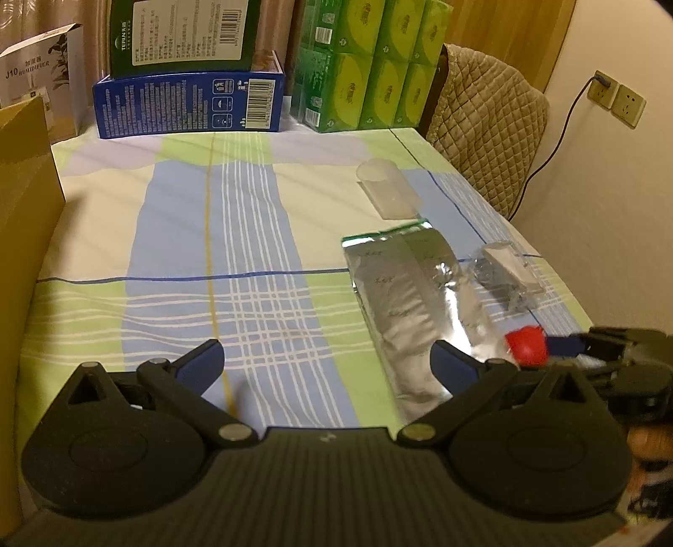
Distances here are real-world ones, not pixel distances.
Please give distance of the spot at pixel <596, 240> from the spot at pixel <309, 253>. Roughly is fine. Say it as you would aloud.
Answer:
seventy-six centimetres
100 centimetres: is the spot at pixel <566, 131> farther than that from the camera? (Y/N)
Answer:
N
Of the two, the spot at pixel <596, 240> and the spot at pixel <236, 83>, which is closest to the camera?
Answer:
the spot at pixel <236, 83>
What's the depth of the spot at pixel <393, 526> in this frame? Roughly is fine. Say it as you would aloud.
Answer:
four centimetres
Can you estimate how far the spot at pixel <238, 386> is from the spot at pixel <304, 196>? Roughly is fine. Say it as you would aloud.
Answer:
twenty-one centimetres
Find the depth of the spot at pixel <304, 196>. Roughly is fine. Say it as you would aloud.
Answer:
thirty-two centimetres
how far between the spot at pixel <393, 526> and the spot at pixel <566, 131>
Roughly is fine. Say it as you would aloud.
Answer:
ninety-five centimetres
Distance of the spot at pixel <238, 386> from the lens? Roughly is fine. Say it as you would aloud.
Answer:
eighteen centimetres
